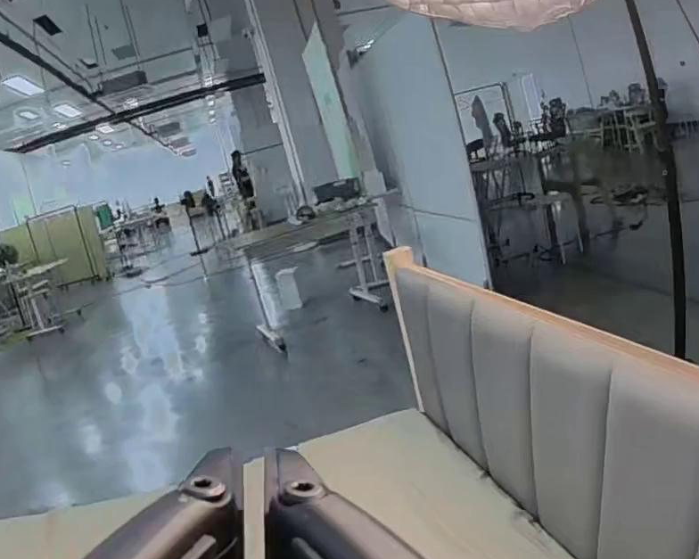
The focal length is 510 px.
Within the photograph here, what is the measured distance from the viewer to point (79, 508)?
102.2 cm

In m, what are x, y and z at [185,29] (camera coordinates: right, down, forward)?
(-2.570, -4.090, 7.275)

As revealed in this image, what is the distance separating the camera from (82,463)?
7.229 feet

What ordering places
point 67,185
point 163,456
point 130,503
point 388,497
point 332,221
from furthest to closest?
point 67,185, point 332,221, point 163,456, point 130,503, point 388,497

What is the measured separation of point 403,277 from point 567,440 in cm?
55.2

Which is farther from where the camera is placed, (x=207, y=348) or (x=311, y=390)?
(x=207, y=348)

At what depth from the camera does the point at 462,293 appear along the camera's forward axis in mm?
872

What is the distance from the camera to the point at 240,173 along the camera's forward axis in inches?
282.47

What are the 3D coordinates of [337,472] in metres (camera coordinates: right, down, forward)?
(-0.015, 0.412, 1.035)

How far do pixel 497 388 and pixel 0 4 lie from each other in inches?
343.94

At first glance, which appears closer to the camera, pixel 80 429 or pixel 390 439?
pixel 390 439

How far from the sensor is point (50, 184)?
6704 millimetres

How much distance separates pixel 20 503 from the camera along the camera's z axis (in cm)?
185.5

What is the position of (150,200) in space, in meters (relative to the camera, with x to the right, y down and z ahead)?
(-2.960, -1.177, 7.076)

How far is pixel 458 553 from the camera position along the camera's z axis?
73.5 centimetres

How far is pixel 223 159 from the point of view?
7.344 metres

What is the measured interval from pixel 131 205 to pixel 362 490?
23.184ft

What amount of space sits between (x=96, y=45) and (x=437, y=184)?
696.0cm

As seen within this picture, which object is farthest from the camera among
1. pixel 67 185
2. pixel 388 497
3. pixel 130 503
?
pixel 67 185

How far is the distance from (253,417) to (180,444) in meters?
0.384

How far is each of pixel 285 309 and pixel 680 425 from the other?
12.159 feet

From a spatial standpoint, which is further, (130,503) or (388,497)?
(130,503)

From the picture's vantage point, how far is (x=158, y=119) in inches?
277.22
